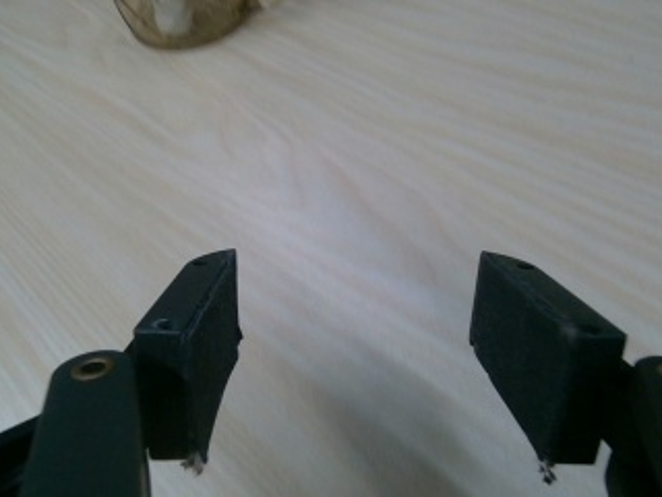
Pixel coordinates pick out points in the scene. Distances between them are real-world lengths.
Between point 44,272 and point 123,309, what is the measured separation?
3.8 centimetres

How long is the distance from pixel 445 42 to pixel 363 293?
0.14 metres

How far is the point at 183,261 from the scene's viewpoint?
0.527 feet

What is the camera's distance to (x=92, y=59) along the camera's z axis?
0.23 metres

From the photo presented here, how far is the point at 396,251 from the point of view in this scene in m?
0.16

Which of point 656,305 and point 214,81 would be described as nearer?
point 656,305

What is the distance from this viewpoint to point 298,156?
18.6 centimetres

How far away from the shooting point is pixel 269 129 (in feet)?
0.64

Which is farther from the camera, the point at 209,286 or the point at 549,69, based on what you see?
the point at 549,69

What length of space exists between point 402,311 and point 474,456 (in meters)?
0.05

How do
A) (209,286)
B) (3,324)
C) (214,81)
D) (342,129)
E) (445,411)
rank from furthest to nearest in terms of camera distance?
(214,81)
(342,129)
(3,324)
(445,411)
(209,286)

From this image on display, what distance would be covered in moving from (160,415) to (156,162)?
144mm

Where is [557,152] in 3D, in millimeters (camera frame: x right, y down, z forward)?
(89, -38, 180)

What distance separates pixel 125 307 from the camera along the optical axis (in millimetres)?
152

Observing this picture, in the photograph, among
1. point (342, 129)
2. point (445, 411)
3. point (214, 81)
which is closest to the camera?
point (445, 411)

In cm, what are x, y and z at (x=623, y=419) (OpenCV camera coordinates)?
(4.3, 2.5, 6.7)

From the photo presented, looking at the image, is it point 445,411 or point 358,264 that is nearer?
point 445,411

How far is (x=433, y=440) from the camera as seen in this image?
12.4 centimetres

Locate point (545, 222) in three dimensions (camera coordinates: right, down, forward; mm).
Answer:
(75, -9, 162)

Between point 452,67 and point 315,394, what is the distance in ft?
0.53

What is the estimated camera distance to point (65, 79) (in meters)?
0.23

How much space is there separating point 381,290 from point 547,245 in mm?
59

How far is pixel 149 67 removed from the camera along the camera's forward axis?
0.747ft
